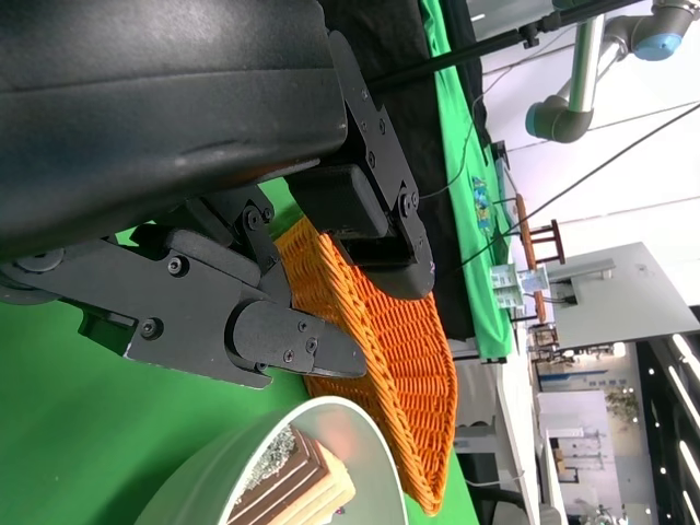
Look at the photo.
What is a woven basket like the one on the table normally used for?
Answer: It is normally used for holding or carrying things.
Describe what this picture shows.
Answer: A black robot gripper is held over a green surface with an orange woven basket and a pale round container holding what looks like a slice of layered cake, with a bright indoor room turned sideways in the background.
The bowl seen at <219, 481> or the spot at pixel <521, 188>: which one is nearer the camera?
Answer: The bowl seen at <219, 481>.
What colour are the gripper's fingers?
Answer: The gripper's fingers are black.
Of the spot at pixel <560, 304> and the spot at pixel <290, 209>, which is a longer way from the camera?
Answer: The spot at pixel <560, 304>.
So how far away from us is the spot at pixel <548, 308> in this picture?
Answer: 1.427 metres.
how far behind the spot at pixel <350, 428>, depth-wise, is the spot at pixel <579, 61>?
Answer: 0.909 metres.
